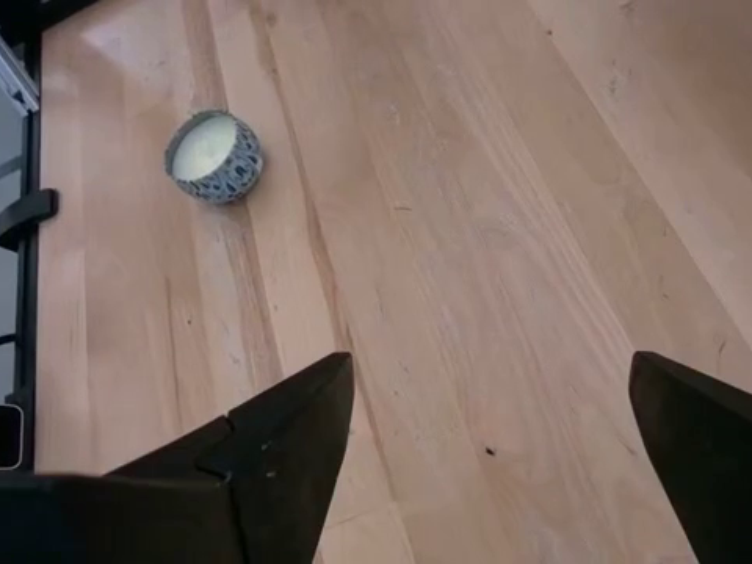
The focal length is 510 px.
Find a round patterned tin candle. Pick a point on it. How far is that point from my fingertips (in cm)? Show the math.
Where the fingertips would meet: pixel (489, 372), depth ≈ 10.9 cm
Round patterned tin candle: pixel (212, 154), depth ≈ 33.7 cm
Forward = object depth - fingertip depth = 33.7 - 10.9 = 22.8 cm
Right of the fingertips ≈ -16.3 cm
Down from the fingertips ≈ -10.6 cm
Total distance = √(forward² + right² + down²) = √(22.8² + (-16.3)² + (-10.6)²) = 30.0 cm
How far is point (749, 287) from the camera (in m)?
0.248
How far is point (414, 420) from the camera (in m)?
0.271
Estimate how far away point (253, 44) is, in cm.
41.7
